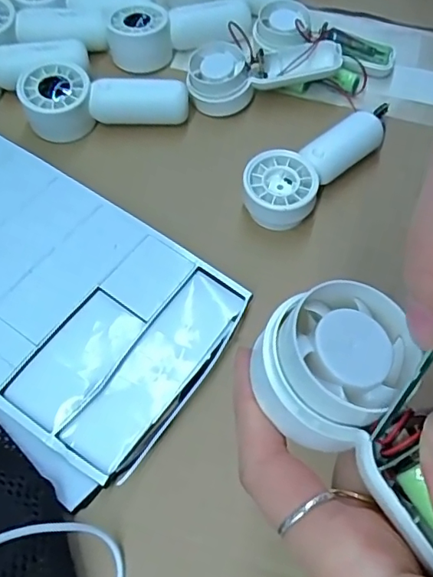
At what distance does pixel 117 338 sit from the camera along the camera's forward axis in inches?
11.80

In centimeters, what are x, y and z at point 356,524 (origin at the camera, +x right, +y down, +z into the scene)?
(3.5, 5.9, 12.9)

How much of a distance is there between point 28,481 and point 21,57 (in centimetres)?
29.0

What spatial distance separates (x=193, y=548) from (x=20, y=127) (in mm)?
301

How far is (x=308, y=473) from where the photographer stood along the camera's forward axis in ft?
0.469

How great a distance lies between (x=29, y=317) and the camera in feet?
0.980

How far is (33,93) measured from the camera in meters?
0.361

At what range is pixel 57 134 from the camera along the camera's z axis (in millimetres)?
375

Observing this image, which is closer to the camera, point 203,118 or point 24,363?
point 24,363

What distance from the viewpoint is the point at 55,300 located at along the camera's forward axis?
0.997ft

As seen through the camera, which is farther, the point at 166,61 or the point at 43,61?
the point at 166,61

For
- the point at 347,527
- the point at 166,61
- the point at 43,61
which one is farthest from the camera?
the point at 166,61

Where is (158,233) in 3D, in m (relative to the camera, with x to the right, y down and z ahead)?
(-0.035, -0.033, 0.324)

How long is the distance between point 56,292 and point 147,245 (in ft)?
0.193

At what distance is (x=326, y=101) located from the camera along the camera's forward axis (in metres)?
0.396

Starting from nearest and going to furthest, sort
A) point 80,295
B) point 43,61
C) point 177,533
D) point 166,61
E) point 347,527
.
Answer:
point 347,527 < point 177,533 < point 80,295 < point 43,61 < point 166,61

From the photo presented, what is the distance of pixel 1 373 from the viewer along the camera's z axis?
0.934 ft

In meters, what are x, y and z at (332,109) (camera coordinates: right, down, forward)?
(0.089, -0.135, 0.395)

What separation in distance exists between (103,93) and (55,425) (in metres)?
0.219

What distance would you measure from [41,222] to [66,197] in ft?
0.074

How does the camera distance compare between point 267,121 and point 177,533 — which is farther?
point 267,121

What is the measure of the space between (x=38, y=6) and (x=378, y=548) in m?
0.435

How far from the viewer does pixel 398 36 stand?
42.7 centimetres
